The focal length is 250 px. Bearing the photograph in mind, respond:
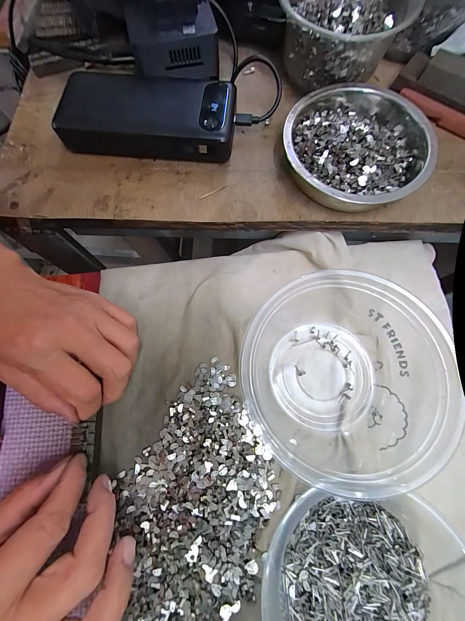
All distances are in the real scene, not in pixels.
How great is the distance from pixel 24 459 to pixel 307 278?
256 millimetres

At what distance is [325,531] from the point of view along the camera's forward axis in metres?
0.168

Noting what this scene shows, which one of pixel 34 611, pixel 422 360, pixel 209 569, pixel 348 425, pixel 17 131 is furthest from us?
pixel 17 131

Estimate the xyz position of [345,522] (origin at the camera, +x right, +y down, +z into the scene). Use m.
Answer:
(0.078, 0.145, 0.171)

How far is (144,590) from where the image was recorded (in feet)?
0.535

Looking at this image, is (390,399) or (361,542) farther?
(390,399)

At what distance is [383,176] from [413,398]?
7.44 inches

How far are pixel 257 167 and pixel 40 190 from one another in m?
0.201

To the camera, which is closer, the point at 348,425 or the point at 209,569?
the point at 209,569

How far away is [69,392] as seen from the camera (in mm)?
151

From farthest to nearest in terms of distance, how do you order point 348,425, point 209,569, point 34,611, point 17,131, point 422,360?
point 17,131, point 422,360, point 348,425, point 209,569, point 34,611

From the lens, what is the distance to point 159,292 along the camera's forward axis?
0.231 m

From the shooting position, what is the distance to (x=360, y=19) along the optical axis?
0.203 metres

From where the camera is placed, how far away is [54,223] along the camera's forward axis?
9.01 inches

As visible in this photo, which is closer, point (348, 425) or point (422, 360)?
point (348, 425)

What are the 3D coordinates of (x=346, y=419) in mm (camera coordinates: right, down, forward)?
(91, 88, 199)

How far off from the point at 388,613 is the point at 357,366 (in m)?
0.151

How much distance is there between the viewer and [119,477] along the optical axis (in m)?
0.185

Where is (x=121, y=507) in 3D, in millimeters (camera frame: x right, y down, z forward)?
(-80, 141, 178)

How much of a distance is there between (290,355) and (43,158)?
295mm

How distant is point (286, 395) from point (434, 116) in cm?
29.7

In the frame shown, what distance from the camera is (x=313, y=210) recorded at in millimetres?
220

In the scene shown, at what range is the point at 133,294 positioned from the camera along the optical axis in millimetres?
230
